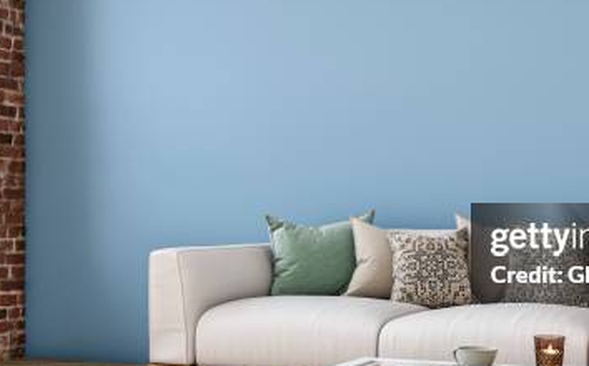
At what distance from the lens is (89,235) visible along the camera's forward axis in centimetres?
624

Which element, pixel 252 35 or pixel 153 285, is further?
pixel 252 35

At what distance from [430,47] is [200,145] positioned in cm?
133

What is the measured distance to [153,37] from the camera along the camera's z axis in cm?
607

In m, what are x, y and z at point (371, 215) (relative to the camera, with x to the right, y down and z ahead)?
(0.36, 0.15, 5.27)

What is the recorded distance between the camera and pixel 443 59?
538 centimetres

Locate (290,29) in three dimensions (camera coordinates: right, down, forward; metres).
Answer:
(-0.02, -0.78, 5.72)

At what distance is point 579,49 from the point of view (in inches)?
201

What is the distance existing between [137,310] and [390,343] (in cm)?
214

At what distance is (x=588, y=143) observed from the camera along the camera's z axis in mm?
5072

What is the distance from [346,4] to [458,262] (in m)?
1.52

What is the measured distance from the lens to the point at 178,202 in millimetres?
5989

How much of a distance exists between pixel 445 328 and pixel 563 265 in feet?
2.21

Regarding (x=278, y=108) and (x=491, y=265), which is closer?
(x=491, y=265)

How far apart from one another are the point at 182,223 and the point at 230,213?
0.96 feet

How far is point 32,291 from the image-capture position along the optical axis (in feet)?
21.0

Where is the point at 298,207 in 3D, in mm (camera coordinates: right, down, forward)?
(21, 120, 5689)

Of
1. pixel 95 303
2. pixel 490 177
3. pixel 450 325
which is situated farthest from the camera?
pixel 95 303

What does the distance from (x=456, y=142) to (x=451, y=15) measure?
606mm

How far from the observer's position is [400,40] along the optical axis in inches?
215

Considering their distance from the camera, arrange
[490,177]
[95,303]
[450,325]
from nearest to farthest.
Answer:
[450,325]
[490,177]
[95,303]

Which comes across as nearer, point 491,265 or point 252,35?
point 491,265

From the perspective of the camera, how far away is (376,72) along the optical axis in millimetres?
5526
